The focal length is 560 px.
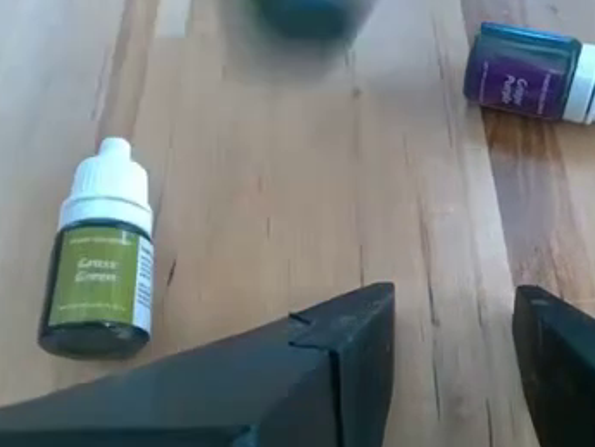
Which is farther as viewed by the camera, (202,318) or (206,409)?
(202,318)

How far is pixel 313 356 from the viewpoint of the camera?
2.64 inches

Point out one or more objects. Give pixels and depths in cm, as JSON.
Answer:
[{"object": "purple bottle", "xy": [554, 76], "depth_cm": 11.6}, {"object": "green bottle", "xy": [102, 266], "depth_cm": 12.1}]

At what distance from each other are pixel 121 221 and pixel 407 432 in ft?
0.240

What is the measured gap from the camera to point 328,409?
0.205 ft

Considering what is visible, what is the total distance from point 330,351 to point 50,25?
6.13 inches

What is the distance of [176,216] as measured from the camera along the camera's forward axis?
0.463 ft

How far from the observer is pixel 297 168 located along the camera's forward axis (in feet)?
0.457

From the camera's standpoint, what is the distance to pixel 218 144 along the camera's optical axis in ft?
0.486

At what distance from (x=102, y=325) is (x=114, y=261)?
1.3cm

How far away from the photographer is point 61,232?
127mm

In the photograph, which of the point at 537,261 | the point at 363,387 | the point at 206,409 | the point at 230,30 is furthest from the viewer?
the point at 230,30

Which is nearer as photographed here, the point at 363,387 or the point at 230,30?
the point at 363,387

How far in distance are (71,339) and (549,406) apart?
9.0 centimetres

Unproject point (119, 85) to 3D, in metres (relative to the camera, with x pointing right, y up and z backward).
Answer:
(-0.048, 0.038, -0.166)

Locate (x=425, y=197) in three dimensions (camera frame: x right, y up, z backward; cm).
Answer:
(3.0, 0.6, -12.7)

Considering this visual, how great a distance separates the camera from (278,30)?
16.2cm

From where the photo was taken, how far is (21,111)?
0.169 meters
